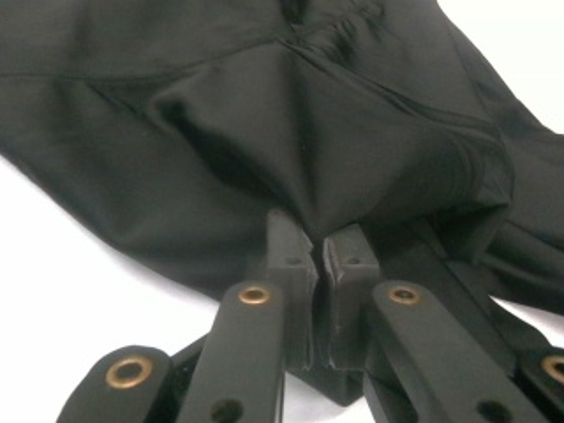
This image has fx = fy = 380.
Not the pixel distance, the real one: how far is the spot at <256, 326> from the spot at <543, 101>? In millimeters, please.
About 314 millimeters
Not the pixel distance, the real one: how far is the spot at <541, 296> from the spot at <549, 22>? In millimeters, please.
About 306 millimeters
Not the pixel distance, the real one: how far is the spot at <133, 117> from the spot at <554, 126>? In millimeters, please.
About 279 millimeters
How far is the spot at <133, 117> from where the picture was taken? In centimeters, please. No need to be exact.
About 16 centimeters
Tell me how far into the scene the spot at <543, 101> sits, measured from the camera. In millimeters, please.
About 286 millimeters
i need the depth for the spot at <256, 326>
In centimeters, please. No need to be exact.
About 6 centimeters
